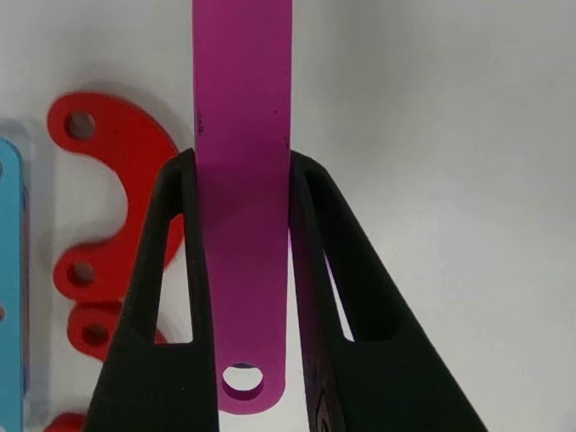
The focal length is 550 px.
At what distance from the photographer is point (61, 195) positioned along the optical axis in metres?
0.17

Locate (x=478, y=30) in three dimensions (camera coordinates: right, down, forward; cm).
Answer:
(5.8, -5.8, 17.7)

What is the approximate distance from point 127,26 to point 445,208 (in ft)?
0.40

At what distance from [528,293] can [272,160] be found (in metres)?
0.13

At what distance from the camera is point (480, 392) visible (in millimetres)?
221

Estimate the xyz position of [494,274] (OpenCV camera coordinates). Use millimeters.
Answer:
(71, 20, 205)

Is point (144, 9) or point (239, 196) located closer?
point (239, 196)

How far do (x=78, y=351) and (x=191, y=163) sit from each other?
11.4cm

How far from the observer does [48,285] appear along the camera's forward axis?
185 millimetres

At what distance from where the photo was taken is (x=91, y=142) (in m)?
0.16

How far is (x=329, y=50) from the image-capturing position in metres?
0.17

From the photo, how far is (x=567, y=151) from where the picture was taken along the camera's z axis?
194mm

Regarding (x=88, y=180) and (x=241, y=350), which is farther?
(x=88, y=180)

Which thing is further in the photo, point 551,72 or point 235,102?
point 551,72

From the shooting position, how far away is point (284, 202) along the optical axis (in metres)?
0.12

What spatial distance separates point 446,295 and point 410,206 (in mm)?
37

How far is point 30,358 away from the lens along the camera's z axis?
19.3cm

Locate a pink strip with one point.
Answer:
(242, 146)
